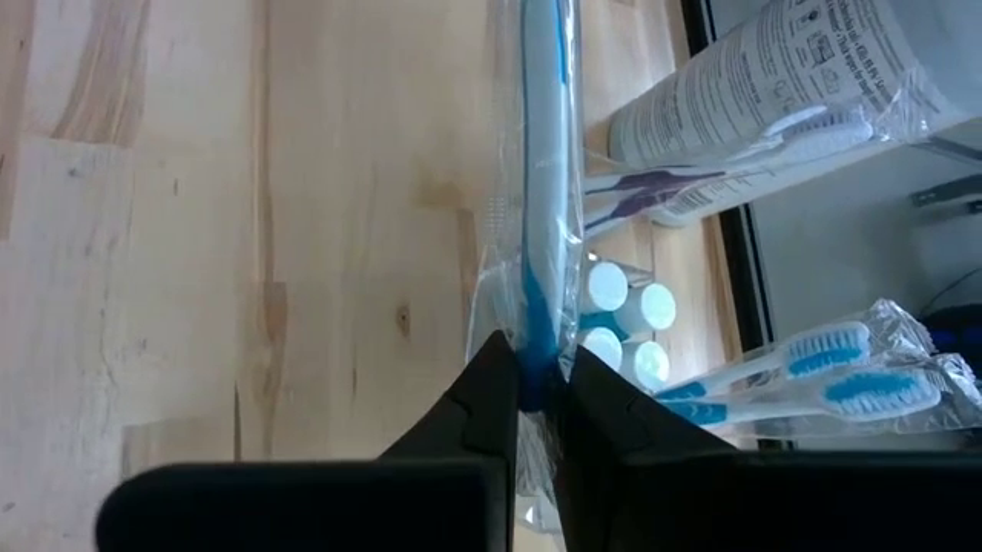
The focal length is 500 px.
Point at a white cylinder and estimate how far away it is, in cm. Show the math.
Location: (605, 278)
Edges: (603, 262), (603, 310)
Span in pixels = 310 - 262 = 48 px
Real span ~ 2.1 cm
Distance = focal length * real span / span in pixels = 500 * 2.1 / 48 = 21.9 cm
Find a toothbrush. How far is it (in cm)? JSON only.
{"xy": [875, 396], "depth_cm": 15.7}
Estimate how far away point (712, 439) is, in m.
0.06
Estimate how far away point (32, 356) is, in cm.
20.4
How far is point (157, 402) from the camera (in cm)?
21.9
